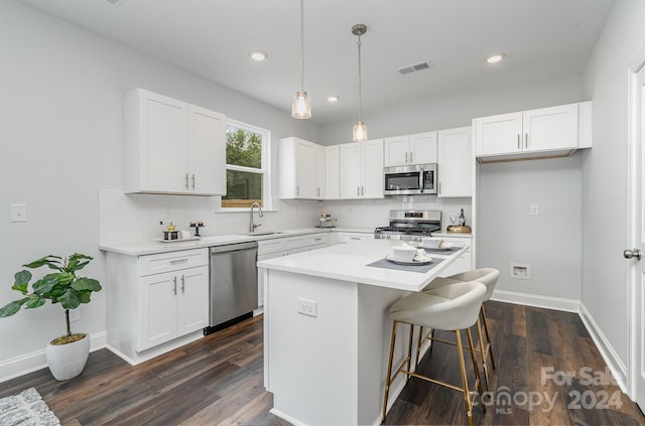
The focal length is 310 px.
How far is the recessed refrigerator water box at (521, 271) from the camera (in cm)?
390.3
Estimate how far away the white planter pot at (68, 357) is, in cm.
216.0
